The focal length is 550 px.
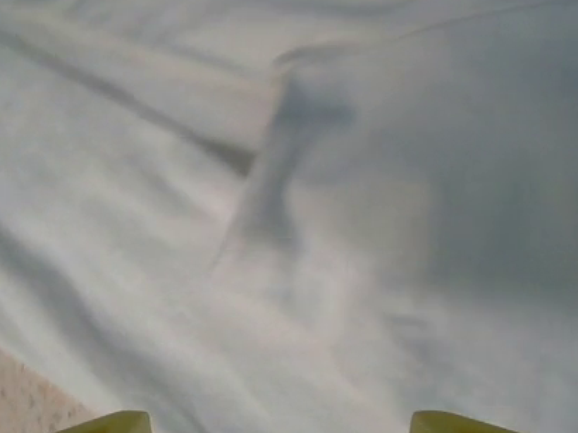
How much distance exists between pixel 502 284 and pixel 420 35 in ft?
0.271

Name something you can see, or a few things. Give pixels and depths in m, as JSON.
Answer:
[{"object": "white t-shirt cloth", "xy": [382, 199], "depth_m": 0.183}]

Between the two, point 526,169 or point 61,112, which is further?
point 61,112

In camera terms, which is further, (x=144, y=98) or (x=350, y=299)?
(x=144, y=98)

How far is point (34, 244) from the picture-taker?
228mm

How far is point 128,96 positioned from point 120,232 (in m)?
0.053

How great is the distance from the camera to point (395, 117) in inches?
7.17

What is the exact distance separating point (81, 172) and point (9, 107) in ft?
0.160

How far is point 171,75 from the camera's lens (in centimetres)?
20.9

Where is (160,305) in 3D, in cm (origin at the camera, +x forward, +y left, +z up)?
(20.8, 4.9, -3.4)

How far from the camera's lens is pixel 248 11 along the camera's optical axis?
20.0cm

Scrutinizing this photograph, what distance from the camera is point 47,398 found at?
0.224 meters

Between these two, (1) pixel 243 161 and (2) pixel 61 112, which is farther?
(2) pixel 61 112

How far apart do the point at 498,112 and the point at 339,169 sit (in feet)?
0.172

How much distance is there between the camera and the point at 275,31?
196 mm

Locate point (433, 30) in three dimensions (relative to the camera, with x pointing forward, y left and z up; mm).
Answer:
(179, -46, 59)

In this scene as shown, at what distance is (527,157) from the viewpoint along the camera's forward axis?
0.169 meters

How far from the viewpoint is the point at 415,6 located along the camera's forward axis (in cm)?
18.1
